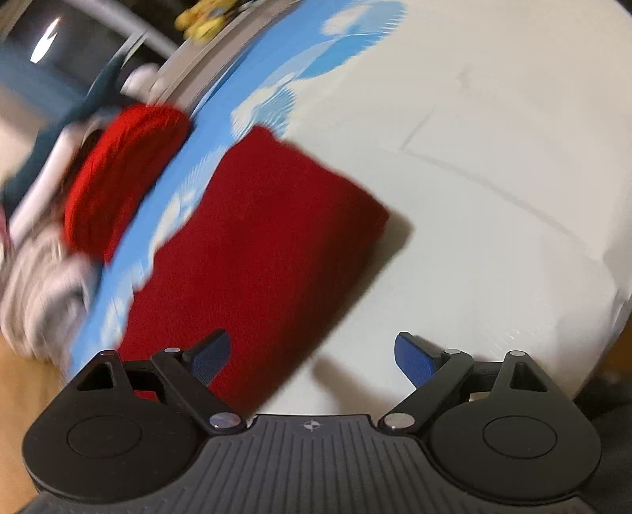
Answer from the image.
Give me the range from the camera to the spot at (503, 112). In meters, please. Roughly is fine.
The spot at (503, 112) sits about 0.16 meters away.
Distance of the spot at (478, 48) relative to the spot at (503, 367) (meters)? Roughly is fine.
It comes to 0.30 meters.
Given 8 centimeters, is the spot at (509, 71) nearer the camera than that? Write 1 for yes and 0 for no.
0
